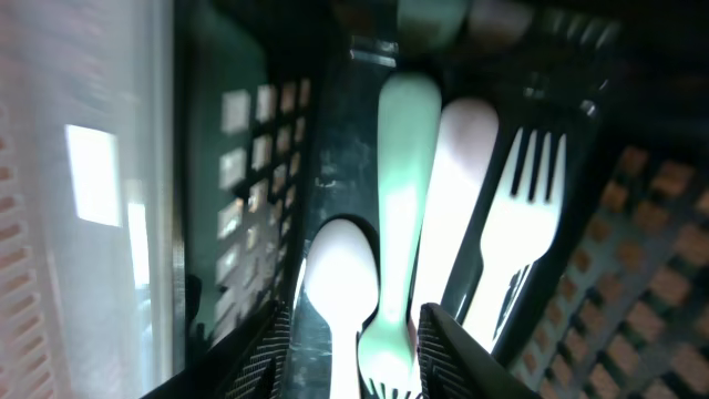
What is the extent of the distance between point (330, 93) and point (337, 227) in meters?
0.054

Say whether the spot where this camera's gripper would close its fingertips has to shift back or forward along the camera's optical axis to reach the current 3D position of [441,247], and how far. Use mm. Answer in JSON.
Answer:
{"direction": "forward", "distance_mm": 49}

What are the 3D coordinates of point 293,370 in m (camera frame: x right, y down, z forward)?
(-0.030, 0.090, 0.187)

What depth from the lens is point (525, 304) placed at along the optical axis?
15.0cm

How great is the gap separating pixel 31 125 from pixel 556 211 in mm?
214

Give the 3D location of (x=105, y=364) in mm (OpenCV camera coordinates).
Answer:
(-142, 96, 206)

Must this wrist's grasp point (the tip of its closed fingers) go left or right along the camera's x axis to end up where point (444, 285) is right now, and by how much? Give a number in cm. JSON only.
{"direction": "right", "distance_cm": 4.0}

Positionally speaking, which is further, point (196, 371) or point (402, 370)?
point (402, 370)

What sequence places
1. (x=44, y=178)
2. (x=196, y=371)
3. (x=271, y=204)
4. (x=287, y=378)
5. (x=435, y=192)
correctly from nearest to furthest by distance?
(x=196, y=371) → (x=271, y=204) → (x=435, y=192) → (x=44, y=178) → (x=287, y=378)

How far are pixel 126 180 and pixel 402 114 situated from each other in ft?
0.407

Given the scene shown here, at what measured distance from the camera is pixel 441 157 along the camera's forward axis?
131 millimetres

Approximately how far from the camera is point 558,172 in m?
0.131

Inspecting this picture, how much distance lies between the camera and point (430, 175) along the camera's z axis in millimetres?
134

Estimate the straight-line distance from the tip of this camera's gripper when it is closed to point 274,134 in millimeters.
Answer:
56

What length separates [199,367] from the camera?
0.065 meters

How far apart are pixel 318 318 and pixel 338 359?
0.022 metres

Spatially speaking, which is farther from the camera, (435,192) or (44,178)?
(44,178)

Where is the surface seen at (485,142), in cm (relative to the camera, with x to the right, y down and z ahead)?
(4.8, -2.0, 12.7)

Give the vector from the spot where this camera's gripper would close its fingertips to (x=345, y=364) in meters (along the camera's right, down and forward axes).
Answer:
(-0.003, 0.045, 0.077)

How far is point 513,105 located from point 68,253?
213 millimetres

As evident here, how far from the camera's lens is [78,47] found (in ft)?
0.456

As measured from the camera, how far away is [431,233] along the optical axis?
14.3 centimetres

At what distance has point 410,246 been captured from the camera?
144 mm

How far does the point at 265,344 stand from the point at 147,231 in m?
0.118

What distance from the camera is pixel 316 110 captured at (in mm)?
127

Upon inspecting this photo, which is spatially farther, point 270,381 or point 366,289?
point 366,289

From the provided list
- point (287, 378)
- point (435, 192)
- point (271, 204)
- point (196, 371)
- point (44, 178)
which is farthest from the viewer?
point (287, 378)
